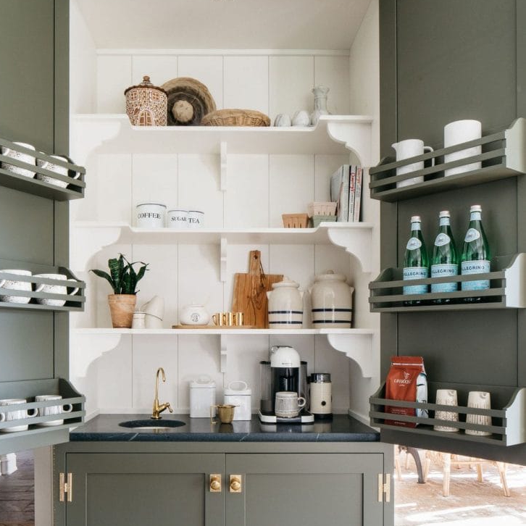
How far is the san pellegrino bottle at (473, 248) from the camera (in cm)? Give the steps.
Endpoints: (476, 205), (475, 302)
True size ≈ 29.5 cm
Apparent size = √((476 - 475)² + (302 - 205)²) = 97 px
Focal length ≈ 560 px
Depth = focal length × true size / apparent size = 560 × 29.5 / 97 = 170.3 cm
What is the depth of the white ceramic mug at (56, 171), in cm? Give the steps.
Endpoints: (39, 175), (80, 175)
True size ≈ 14.3 cm
Apparent size = 80 - 39 = 41 px
Depth = focal length × true size / apparent size = 560 × 14.3 / 41 = 195.3 cm
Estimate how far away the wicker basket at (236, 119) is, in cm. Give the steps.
Endpoints: (202, 119), (270, 119)
True size ≈ 29.7 cm
Apparent size = 270 - 202 = 68 px
Depth = focal length × true size / apparent size = 560 × 29.7 / 68 = 244.6 cm
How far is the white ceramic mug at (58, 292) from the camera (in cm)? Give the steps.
Endpoints: (35, 290), (75, 290)
True size ≈ 13.1 cm
Apparent size = 75 - 35 = 40 px
Depth = focal length × true size / apparent size = 560 × 13.1 / 40 = 183.4 cm
